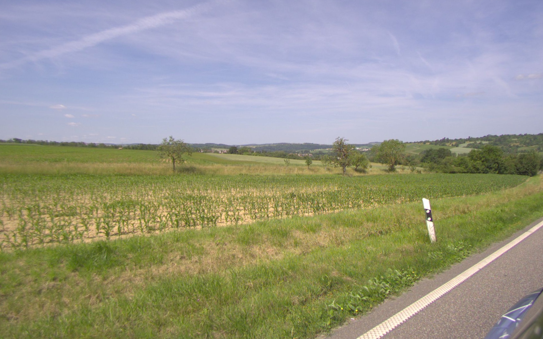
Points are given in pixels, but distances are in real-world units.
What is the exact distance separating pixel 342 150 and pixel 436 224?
43.5m

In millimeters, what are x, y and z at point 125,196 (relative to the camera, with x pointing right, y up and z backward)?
(-6702, -1190, -13703)

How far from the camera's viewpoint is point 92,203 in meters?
11.2

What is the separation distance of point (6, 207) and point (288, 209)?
1011 centimetres

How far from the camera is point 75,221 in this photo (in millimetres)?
8696

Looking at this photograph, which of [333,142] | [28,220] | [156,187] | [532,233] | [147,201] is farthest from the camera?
[333,142]

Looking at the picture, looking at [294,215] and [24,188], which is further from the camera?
[24,188]

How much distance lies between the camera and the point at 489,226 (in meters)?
7.33

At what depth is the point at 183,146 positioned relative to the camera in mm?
37379

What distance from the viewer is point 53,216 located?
9.53 meters

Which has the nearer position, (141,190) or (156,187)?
(141,190)

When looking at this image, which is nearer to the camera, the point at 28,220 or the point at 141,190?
the point at 28,220

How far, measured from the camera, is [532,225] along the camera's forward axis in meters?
8.23

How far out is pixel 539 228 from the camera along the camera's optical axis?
780 centimetres

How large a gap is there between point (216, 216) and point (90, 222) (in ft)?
12.2

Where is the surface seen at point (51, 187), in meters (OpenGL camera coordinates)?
(-11.38, -0.91, -15.49)

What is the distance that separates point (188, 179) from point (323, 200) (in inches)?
550

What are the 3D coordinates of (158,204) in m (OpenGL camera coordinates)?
(-4.10, -1.23, -10.88)

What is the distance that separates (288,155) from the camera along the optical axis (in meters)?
59.4

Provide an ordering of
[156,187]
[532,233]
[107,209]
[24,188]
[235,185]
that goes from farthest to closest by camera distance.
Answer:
[235,185] → [156,187] → [24,188] → [107,209] → [532,233]

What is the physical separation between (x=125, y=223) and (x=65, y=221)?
1.51 meters

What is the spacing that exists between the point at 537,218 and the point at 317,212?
6.99 meters

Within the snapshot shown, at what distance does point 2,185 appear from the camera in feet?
53.2
